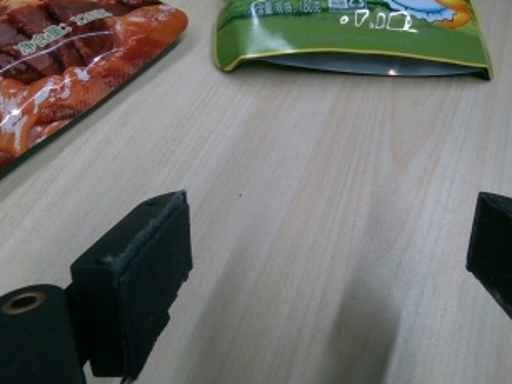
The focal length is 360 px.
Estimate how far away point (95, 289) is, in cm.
6.1
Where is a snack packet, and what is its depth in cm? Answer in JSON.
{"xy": [354, 30], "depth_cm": 16.5}
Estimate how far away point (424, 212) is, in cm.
14.2
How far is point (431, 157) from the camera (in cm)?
15.6
